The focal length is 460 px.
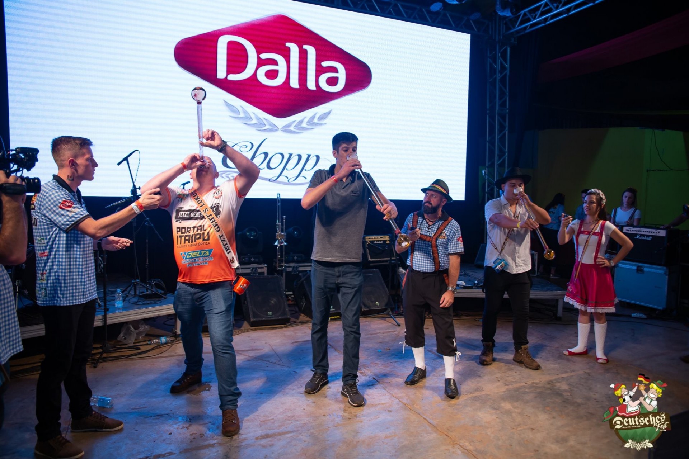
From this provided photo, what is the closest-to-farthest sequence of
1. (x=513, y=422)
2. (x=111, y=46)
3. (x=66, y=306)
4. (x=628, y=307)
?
(x=66, y=306)
(x=513, y=422)
(x=111, y=46)
(x=628, y=307)

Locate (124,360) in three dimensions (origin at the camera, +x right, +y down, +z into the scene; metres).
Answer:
(-2.04, 1.22, 4.26)

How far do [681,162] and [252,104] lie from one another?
8823 millimetres

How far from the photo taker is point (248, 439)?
2.83 metres

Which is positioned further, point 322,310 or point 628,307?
point 628,307

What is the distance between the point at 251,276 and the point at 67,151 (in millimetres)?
3430

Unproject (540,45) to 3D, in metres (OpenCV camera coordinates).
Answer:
(3.71, -3.49, 8.68)

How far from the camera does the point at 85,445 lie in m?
2.73

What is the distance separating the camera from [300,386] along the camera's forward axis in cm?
368

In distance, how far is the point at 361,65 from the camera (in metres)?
6.64

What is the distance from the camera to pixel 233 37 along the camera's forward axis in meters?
5.94

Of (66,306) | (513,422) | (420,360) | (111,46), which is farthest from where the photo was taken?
(111,46)

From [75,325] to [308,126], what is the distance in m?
4.38

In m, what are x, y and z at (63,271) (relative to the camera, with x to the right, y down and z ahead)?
(-1.57, 0.24, 2.57)

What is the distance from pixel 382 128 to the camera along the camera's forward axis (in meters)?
6.79

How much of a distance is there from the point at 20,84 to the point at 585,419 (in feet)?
20.5

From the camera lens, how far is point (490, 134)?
8.21 meters

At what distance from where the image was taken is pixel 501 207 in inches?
167

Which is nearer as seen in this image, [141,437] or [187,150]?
[141,437]

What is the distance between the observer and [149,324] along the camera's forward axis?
544 centimetres

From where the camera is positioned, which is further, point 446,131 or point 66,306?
point 446,131

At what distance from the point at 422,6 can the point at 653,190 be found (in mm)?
6554

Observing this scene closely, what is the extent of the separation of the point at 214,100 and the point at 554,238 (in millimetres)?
7311
